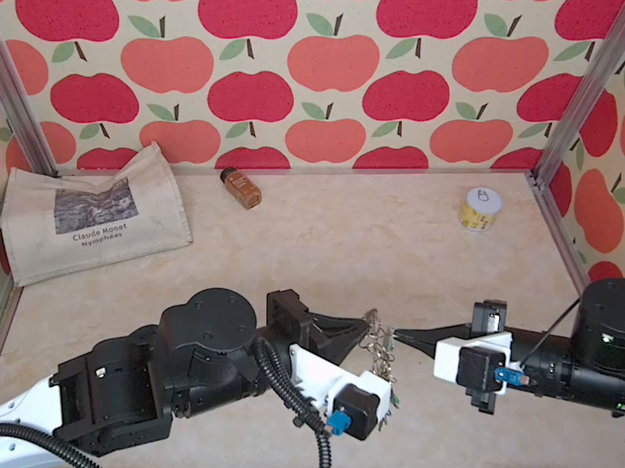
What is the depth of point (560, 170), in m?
1.220
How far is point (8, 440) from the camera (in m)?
0.402
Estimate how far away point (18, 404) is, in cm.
41.9
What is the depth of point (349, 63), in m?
1.074
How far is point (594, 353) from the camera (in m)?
0.413
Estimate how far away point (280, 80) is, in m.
1.103
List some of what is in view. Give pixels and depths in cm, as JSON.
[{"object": "small amber bottle", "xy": [241, 187], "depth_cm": 116.1}, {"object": "beige printed tote bag", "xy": [54, 227], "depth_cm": 103.3}]
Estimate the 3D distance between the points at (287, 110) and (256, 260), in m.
0.348
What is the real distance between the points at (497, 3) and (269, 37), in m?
0.437
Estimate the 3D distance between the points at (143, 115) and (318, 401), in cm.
89.1
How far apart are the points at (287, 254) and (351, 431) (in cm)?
70.7
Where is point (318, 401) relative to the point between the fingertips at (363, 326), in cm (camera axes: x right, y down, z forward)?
-5.8, 4.0, -11.0
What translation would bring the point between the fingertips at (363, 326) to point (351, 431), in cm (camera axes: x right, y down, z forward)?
-3.3, 5.8, -12.8
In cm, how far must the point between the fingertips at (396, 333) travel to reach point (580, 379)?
16.5
